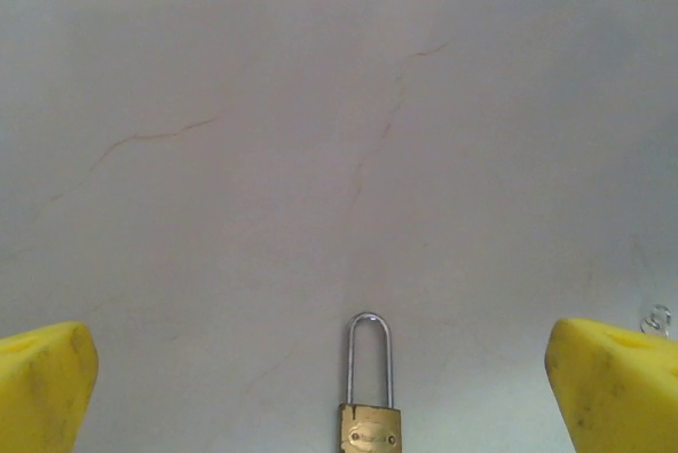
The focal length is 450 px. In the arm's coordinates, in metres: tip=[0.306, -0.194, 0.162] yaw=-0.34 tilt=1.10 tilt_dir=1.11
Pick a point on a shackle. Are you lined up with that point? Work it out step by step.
Shackle: at (368, 356)
Where the gripper would land if lowered straight down: (253, 434)
Error right in the image ≈ 0.058 m
Error up in the image ≈ 0.037 m
Image right, in the arm's axes = (cos(yaw), sin(yaw)) = (cos(-0.34), sin(-0.34)) = (0.943, -0.333)
Image up, in the arm's axes = (-sin(yaw), cos(yaw)) = (0.333, 0.943)
Move = error right × image right + error up × image up = 0.058 × (0.943, -0.333) + 0.037 × (0.333, 0.943) = (0.067, 0.016) m
New position = tip + move = (0.306, -0.194) + (0.067, 0.016) = (0.373, -0.178) m
Length of the move = √(0.067² + 0.016²) = 0.069 m
Lined up (within 0.02 m)? 0.069 ≥ 0.02, so no
